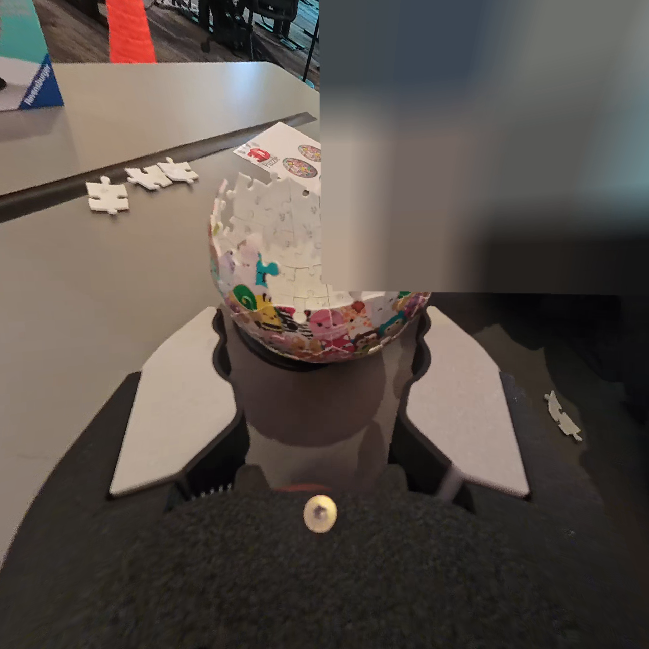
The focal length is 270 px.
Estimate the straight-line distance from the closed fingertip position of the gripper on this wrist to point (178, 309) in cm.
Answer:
10.5

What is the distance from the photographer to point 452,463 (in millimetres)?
61

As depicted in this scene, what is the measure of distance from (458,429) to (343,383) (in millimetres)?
133

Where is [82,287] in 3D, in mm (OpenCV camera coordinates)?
(-150, -23, 168)

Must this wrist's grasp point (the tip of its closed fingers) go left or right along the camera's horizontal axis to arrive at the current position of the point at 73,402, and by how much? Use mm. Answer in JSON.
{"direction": "left", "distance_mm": 124}

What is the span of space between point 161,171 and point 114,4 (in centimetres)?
168.8

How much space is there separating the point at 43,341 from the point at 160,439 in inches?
5.41

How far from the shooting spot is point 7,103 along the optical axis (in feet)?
0.728

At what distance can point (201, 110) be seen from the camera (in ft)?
1.125

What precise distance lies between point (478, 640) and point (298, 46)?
184.13 inches

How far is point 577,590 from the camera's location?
0.143 feet

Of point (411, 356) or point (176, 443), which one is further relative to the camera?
point (411, 356)

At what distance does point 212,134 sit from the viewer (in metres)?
0.320

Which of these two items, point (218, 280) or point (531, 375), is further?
point (531, 375)

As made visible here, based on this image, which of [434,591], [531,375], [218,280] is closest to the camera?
[434,591]

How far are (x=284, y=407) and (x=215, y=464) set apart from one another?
4.28 inches

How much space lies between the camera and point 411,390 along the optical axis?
0.259 ft

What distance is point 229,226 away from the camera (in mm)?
126

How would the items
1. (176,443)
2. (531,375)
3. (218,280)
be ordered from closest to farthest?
1. (176,443)
2. (218,280)
3. (531,375)

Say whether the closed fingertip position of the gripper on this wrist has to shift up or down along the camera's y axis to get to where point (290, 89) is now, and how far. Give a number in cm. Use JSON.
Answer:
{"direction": "up", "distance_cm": 42.8}

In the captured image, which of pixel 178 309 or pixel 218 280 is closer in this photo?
pixel 218 280

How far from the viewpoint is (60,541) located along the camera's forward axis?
49mm

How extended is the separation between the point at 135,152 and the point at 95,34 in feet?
8.374

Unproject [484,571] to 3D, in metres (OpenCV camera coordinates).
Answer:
(0.025, 0.039, 0.042)

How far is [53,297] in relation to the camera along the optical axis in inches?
6.27

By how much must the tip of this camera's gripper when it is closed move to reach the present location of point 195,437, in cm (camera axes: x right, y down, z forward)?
(-3.0, 3.7, -7.7)

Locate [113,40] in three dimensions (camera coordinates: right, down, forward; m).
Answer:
(-0.957, -1.288, 1.233)
